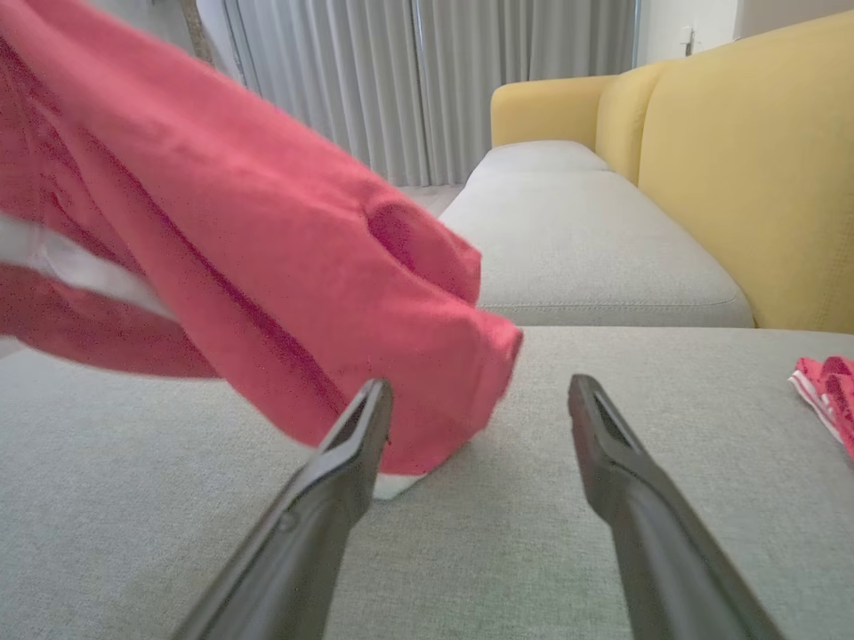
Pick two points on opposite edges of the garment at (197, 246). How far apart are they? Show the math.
True span ≈ 15.6 cm
Endpoints: (148, 375), (255, 96)
Span in the image = √((255 − 148)² + (375 − 96)²) = 299 px
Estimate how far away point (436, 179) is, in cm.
365.4
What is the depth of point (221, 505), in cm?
26.1
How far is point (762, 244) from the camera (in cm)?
61.2
